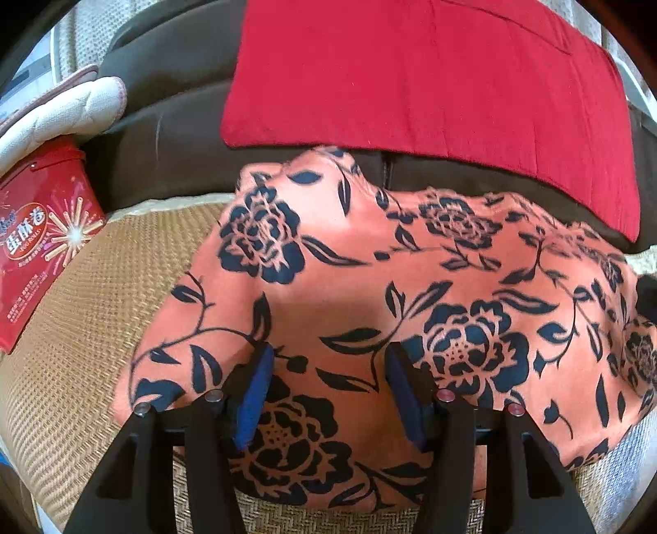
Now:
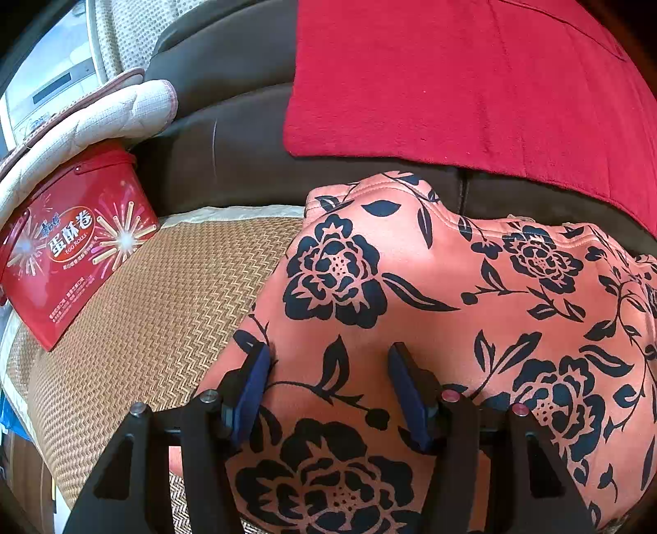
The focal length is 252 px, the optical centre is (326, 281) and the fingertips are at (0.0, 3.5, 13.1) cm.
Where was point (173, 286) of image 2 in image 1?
[120, 270]
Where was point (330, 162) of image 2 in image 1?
[262, 150]
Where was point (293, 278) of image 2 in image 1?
[227, 237]
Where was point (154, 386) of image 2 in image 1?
[106, 358]
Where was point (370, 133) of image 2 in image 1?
[301, 121]
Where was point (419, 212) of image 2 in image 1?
[339, 183]
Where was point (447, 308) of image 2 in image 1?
[359, 264]
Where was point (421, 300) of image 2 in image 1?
[335, 258]
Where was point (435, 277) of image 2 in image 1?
[350, 238]
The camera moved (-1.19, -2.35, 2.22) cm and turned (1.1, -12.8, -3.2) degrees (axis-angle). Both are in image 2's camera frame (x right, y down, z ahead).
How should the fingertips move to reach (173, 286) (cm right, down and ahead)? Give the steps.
In image 1: (120, 270)
Lens distortion: too large to triangulate
Estimated depth: about 23.0 cm
Right of the camera: about -16.1 cm
Down from the camera: about 0.5 cm
Offset = (right, down, depth) - fingertips = (-16.1, 0.5, 23.0) - (0.0, 3.5, 13.1) = (-16.1, -3.0, 9.9) cm
Between the fingers? no
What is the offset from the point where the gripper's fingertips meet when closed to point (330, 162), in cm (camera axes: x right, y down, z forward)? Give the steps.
In image 1: (262, 150)
Lens distortion: too large to triangulate
Estimated depth: about 29.3 cm
Right of the camera: about 0.4 cm
Down from the camera: about -15.0 cm
Offset = (right, down, depth) - fingertips = (0.4, -15.0, 29.3) - (0.0, 3.5, 13.1) = (0.4, -18.5, 16.2) cm
Between the fingers? no
